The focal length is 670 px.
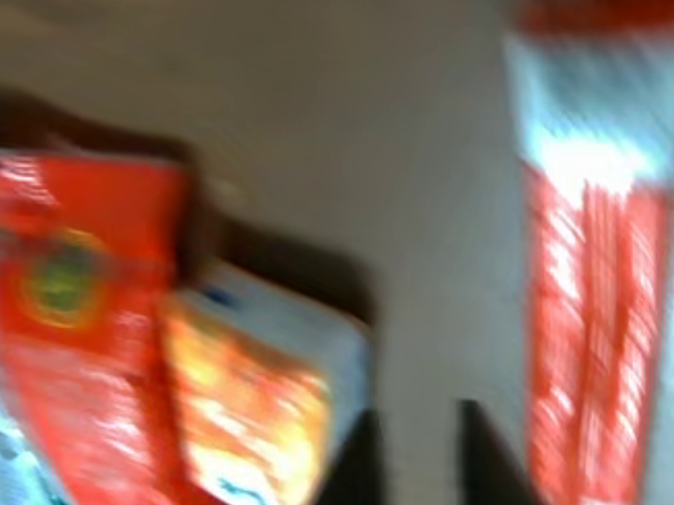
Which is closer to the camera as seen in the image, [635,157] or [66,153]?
[635,157]

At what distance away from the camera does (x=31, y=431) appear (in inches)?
9.30

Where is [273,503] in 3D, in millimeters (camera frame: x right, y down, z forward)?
(-17, 71, 196)

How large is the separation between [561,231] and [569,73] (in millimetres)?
34

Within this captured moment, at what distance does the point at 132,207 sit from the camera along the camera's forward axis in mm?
190

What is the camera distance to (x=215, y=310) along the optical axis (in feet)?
0.60

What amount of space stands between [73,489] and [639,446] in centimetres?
18.9

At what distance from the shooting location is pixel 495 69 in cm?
13.4

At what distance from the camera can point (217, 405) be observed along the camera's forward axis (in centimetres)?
18.7

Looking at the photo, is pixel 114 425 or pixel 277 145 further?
pixel 114 425

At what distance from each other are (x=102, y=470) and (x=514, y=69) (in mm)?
181

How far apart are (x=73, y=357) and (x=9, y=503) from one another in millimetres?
175

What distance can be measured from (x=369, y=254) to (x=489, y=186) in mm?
40

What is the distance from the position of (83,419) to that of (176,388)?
0.123 ft

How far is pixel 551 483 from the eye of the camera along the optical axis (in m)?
0.17

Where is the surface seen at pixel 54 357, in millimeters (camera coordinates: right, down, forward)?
(-82, 30, 206)

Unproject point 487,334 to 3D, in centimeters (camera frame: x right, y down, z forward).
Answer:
(3.8, 2.1, 16.7)

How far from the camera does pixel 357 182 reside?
16.6cm

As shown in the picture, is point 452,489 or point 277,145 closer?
point 277,145

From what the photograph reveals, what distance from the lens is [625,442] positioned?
15.2cm

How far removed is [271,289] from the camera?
189mm

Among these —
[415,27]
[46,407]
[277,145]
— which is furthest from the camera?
[46,407]

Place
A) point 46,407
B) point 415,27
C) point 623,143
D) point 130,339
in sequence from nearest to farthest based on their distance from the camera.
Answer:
point 623,143, point 415,27, point 130,339, point 46,407
